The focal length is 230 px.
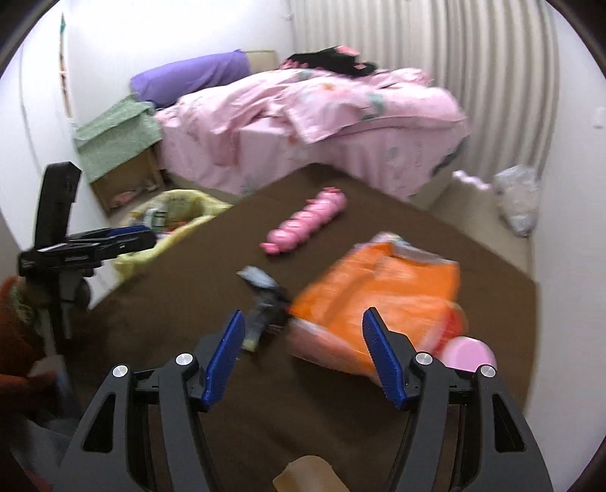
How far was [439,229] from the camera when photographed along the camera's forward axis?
0.34 meters

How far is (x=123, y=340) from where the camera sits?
0.679 ft

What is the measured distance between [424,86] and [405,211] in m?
1.40

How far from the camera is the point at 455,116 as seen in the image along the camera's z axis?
625 mm

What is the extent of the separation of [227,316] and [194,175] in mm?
1126

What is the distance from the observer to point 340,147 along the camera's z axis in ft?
1.44

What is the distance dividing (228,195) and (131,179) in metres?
1.50

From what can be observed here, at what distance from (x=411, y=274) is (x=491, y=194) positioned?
1.96 meters

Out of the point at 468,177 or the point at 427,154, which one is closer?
the point at 427,154

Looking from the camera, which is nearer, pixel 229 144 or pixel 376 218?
pixel 376 218

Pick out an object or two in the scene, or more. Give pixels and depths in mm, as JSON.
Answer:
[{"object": "pink ribbed packet", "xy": [305, 221], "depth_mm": 314}, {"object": "brown rug", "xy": [303, 408], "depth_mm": 175}, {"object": "small crumpled grey-blue wrapper", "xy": [263, 298], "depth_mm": 242}, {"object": "orange snack bag", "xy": [383, 298], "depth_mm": 182}]

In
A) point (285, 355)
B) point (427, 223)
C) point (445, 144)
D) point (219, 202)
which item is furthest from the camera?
point (445, 144)

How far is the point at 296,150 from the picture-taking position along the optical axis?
50.7 cm

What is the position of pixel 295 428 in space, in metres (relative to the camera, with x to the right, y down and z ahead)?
(-0.006, 0.149, 0.162)

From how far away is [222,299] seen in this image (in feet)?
0.83

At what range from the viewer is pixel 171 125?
1.12 m

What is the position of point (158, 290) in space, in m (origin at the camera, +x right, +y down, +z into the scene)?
(-0.188, 0.046, 0.260)

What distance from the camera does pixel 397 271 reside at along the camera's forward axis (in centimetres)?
20.6
